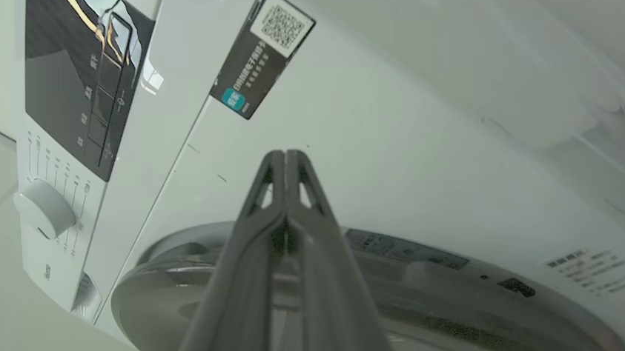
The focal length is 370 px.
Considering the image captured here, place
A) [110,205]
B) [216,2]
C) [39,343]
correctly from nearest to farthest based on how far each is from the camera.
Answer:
[216,2], [110,205], [39,343]

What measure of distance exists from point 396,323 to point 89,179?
0.806ft

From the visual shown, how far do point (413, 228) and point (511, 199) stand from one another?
0.183 ft

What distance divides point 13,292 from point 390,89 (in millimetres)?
1453

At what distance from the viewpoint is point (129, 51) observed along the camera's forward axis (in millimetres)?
188

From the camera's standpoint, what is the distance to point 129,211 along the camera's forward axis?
28.9 centimetres

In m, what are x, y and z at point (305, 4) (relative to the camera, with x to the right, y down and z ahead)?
(-0.003, -0.078, 0.161)

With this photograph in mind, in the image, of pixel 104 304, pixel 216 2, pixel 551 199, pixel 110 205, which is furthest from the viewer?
pixel 104 304

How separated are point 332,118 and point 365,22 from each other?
4.9 cm

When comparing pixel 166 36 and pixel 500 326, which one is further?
pixel 500 326

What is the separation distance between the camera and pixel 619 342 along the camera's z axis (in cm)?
26.7

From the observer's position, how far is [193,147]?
222 mm

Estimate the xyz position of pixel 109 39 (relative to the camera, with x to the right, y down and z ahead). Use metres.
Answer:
(-0.113, -0.075, 0.187)

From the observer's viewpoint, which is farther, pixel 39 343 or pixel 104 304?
pixel 39 343

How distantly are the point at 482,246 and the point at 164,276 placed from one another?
8.67 inches

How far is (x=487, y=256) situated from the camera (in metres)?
0.235

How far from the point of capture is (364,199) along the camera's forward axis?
0.221 m

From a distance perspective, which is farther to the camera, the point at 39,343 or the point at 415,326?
the point at 39,343

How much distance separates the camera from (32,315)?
1116 mm

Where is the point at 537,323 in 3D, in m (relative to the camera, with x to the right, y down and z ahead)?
(0.132, 0.086, 0.231)

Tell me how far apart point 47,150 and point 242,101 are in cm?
19.5

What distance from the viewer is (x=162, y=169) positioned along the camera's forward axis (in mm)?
242

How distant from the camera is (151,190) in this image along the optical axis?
0.859ft
